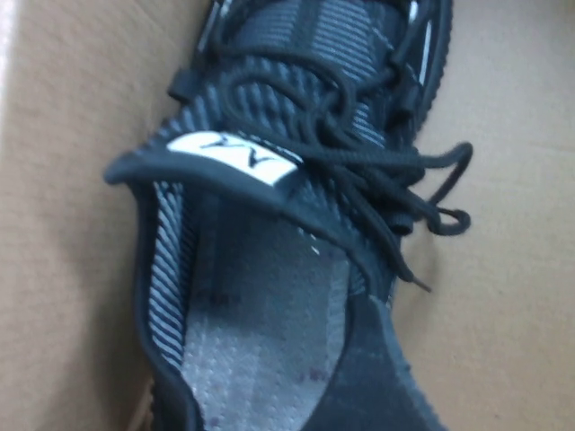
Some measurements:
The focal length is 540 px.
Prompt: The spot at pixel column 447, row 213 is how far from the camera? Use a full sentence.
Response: The spot at pixel column 447, row 213 sits 9.1 inches from the camera.

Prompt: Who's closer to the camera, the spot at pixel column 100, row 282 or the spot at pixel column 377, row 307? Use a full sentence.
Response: Between the spot at pixel column 377, row 307 and the spot at pixel column 100, row 282, the nearer to the camera turns out to be the spot at pixel column 377, row 307.

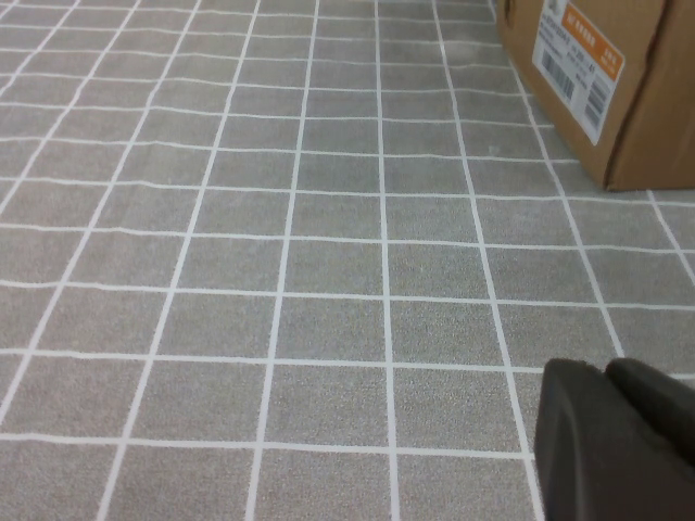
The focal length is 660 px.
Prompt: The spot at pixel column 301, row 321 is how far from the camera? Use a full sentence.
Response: The spot at pixel column 301, row 321 sits 11.1 inches from the camera.

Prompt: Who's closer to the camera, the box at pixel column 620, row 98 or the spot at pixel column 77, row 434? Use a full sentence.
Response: Between the spot at pixel column 77, row 434 and the box at pixel column 620, row 98, the nearer to the camera turns out to be the spot at pixel column 77, row 434.

